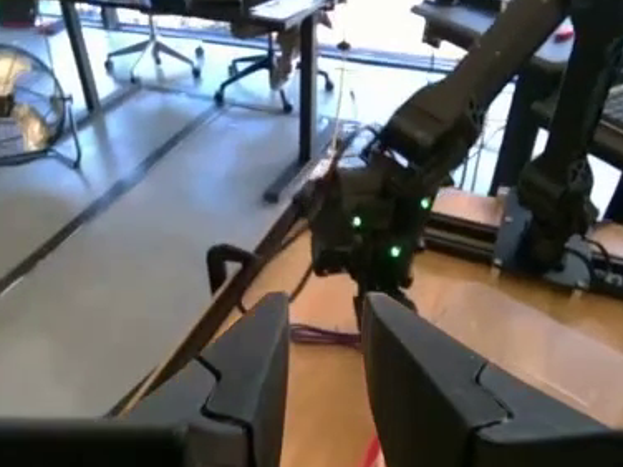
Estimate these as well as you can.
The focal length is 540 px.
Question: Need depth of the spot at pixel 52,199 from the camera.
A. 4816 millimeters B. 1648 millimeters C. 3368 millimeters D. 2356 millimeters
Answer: D.

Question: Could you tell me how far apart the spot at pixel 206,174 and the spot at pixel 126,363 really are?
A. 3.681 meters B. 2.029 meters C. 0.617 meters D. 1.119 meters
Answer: D.

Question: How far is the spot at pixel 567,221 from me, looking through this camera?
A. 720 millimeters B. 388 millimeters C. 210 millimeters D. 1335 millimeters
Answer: A.

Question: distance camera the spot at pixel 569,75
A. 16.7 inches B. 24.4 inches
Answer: B.

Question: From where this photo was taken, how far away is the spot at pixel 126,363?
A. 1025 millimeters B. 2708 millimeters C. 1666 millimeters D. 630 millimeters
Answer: C.

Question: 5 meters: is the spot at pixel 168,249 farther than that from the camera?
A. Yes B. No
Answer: B.

